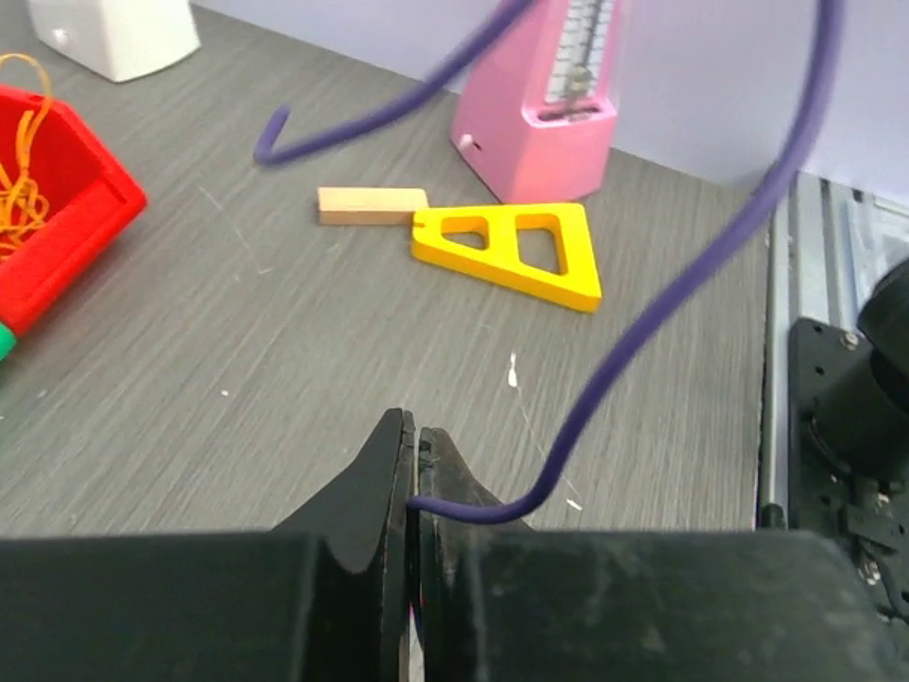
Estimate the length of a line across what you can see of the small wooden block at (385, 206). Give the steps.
True size ~ 7.4 cm
Opposite edges: (319, 206), (426, 206)
Size in the image = 426 - 319 = 107 px
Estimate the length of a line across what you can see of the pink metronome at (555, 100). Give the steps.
True size ~ 11.5 cm
Opposite edges: (463, 92), (614, 106)
Size in the image = sqrt((614 - 463)**2 + (106 - 92)**2) = 152 px
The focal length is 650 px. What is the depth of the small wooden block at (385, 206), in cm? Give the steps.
Depth = focal length * true size / size in the image = 650 * 7.4 / 107 = 45.0 cm
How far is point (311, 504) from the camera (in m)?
0.09
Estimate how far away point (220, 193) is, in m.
0.45
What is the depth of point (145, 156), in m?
0.46
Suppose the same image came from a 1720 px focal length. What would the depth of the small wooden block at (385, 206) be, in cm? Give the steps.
Depth = focal length * true size / size in the image = 1720 * 7.4 / 107 = 119.0 cm
